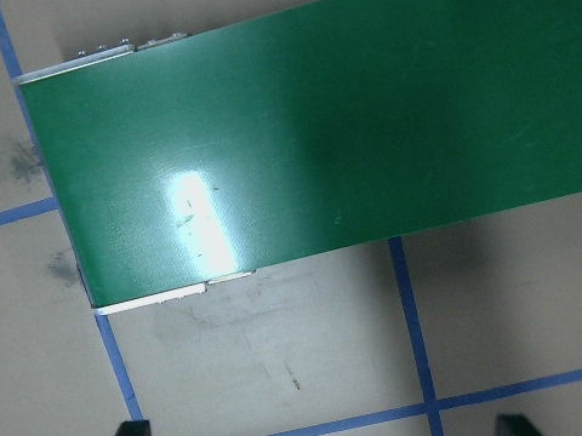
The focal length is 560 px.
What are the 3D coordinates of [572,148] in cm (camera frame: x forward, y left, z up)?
(34.7, -17.2, 4.3)

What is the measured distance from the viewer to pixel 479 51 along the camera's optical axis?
1.110 feet

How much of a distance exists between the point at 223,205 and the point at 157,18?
15.1 centimetres

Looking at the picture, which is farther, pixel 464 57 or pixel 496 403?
pixel 496 403

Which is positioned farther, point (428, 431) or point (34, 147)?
point (428, 431)

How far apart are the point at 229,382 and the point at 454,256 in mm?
206

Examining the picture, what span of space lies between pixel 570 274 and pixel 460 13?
0.222 metres

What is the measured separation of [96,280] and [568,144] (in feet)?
1.023

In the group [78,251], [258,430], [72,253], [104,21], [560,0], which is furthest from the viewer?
[258,430]

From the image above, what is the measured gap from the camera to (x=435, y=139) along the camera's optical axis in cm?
34.8

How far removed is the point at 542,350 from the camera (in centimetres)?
44.7

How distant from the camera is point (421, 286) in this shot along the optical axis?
0.437 meters

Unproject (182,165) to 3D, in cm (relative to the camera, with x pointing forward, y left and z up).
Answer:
(35.4, 6.9, 3.3)

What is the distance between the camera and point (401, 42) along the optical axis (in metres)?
0.338

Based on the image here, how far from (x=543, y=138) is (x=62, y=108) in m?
0.297

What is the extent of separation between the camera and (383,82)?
0.342 m

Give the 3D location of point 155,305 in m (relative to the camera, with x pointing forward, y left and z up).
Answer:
(0.446, 0.108, -0.071)

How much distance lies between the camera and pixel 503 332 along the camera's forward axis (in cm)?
44.4

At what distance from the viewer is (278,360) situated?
0.453m

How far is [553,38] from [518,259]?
0.554 ft

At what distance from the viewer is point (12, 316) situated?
0.451 meters

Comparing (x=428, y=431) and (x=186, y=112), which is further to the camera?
(x=428, y=431)

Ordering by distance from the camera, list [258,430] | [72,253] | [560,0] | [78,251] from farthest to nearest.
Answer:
1. [258,430]
2. [72,253]
3. [78,251]
4. [560,0]
